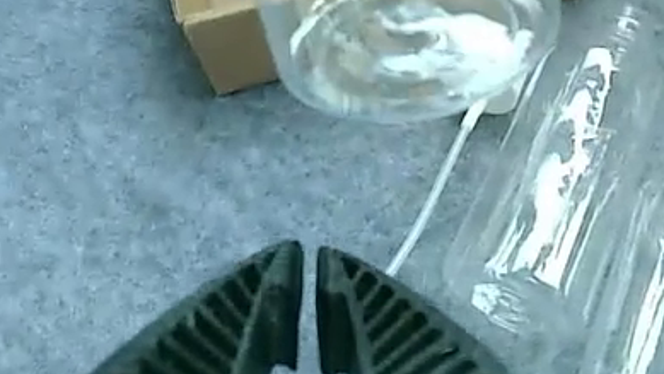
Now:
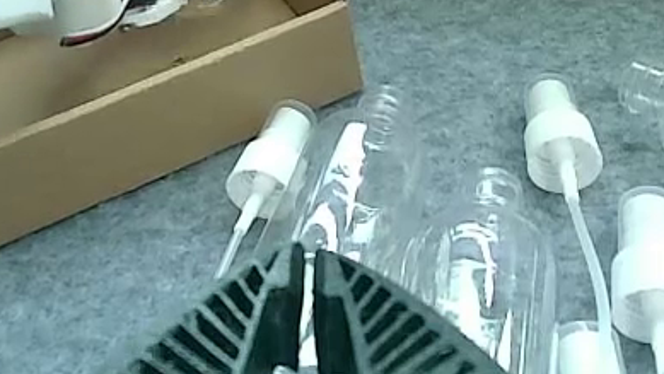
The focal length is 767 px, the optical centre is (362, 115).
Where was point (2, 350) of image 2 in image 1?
[243, 190]
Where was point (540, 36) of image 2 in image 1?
out of view
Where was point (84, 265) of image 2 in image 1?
[312, 124]
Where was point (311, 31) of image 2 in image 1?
out of view
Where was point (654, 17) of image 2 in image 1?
out of view
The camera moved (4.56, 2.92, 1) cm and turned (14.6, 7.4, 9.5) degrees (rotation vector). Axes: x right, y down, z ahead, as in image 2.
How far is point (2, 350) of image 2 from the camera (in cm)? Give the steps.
Match in image 1: (243, 190)
Lens distortion: small
Corrected for the turn = (243, 190) rotated by (-14.6, -7.4, -9.5) degrees = (160, 432)
Parallax in x = 160 − 2 = 158 px
Pixels from centre = 160 − 362 = -202 px
Depth = (focal length × move right − pixels from centre × move ahead) ÷ parallax = (767 × 4.56 − (-202) × 1) ÷ 158 = (3497.52 − (-202)) ÷ 158 = 3699.52 ÷ 158 = 23.4 cm
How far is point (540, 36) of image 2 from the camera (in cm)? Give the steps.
Match in image 1: out of view, so can't triangulate
Depth by eye ≈ 31.3 cm
